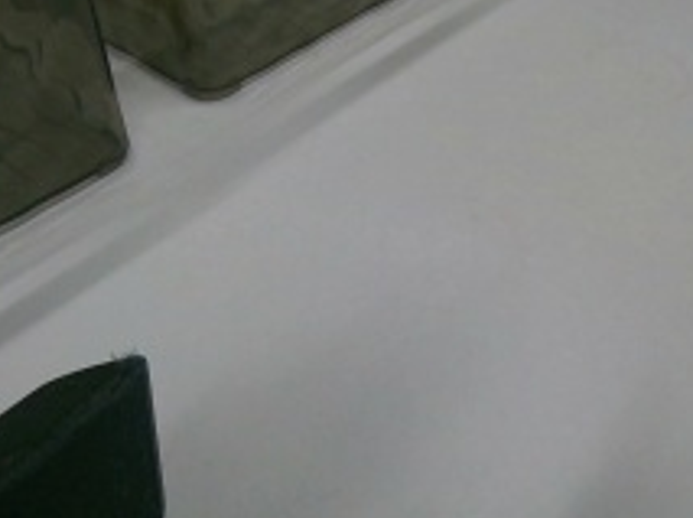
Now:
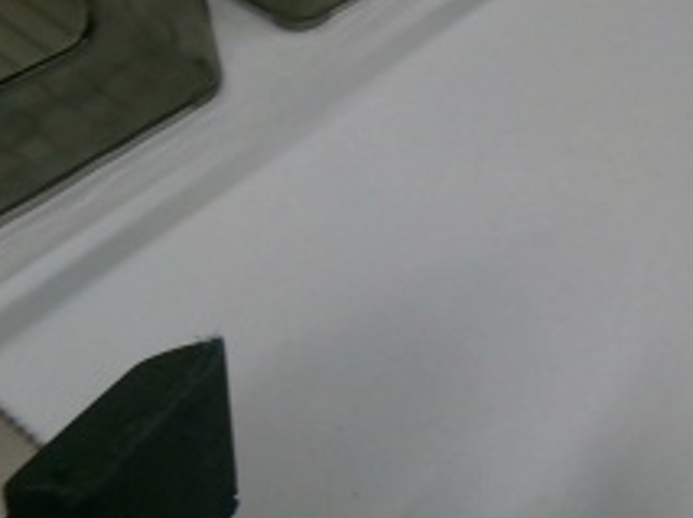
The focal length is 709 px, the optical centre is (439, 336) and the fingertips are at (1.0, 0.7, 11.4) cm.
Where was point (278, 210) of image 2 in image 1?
[182, 280]
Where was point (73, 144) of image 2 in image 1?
out of view
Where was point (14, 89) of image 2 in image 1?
out of view
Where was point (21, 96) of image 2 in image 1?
out of view
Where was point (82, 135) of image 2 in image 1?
out of view
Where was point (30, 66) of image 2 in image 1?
out of view
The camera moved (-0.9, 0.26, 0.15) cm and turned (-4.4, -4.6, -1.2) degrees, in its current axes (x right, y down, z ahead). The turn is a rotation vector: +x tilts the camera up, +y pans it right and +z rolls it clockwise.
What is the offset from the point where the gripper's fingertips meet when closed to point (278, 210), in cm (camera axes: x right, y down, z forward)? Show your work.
In image 1: (182, 280)
Lens distortion: small
With the camera's turn undone = (182, 280) rotated by (4.4, 4.6, 1.2) degrees = (244, 222)
Parallax in x = 244 − 278 = -34 px
Pixels from centre = 244 − 439 = -195 px
Depth = (focal length × move right − pixels from centre × move ahead) ÷ parallax = (709 × (-0.9) − (-195) × 0.15) ÷ (-34) = (-638.1 − (-29.25)) ÷ (-34) = -608.85 ÷ (-34) = 17.9 cm
Right of the camera = (x − centre x) × depth ÷ focal length = (278 − 439) × 17.9 ÷ 709 = -4.1 cm
Down from the camera = (y − centre y) × depth ÷ focal length = (210 − 336) × 17.9 ÷ 709 = -3.2 cm
From the fingertips = (right, down, depth) − fingertips = (-4.1, -3.2, 17.9) − (1.0, 0.7, 11.4) = (-5.1, -3.9, 6.5) cm
Would the fingertips close on that exact spot? no
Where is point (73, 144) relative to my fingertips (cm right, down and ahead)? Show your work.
In image 1: out of view, so can't triangulate
Estimated depth ≈ 17.6 cm
Right of the camera = (x − centre x) × depth ÷ focal length = (73 − 439) × 17.6 ÷ 709 = -9.1 cm
Down from the camera = (y − centre y) × depth ÷ focal length = (144 − 336) × 17.6 ÷ 709 = -4.8 cm
From the fingertips = (right, down, depth) − fingertips = (-9.1, -4.8, 17.6) − (1.0, 0.7, 11.4) = (-10.1, -5.5, 6.2) cm
Would the fingertips close on that exact spot? no
